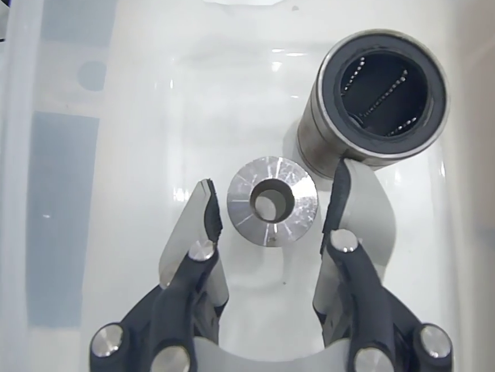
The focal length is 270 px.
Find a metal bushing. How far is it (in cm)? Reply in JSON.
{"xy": [377, 105], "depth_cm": 12.1}
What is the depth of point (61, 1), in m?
0.082
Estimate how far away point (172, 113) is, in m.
0.166
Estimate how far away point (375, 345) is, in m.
0.060
